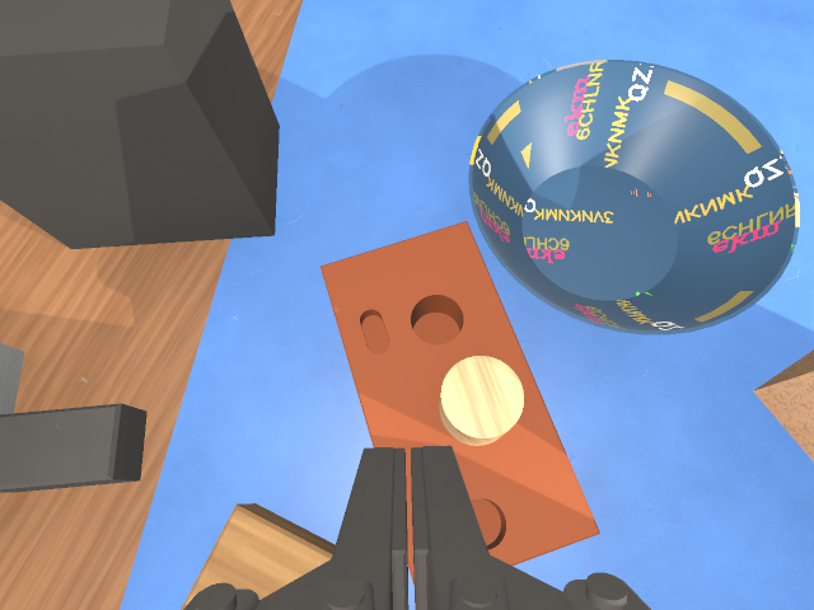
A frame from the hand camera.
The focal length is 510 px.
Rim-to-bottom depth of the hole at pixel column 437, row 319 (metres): 0.017
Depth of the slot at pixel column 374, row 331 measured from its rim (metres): 0.006
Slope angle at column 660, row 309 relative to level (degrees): 53
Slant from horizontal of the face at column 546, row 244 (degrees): 0
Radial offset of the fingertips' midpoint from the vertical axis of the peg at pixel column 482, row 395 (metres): 0.029
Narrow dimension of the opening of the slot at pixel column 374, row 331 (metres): 0.007
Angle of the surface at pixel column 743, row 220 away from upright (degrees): 35
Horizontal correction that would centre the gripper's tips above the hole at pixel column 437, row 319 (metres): 0.051
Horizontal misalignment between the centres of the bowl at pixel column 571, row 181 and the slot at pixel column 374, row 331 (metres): 0.114
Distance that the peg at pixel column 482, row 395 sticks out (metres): 0.020
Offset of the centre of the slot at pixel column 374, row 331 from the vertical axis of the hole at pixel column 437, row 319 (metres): 0.020
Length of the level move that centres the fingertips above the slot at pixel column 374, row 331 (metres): 0.048
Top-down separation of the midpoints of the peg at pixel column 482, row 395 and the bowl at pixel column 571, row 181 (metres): 0.108
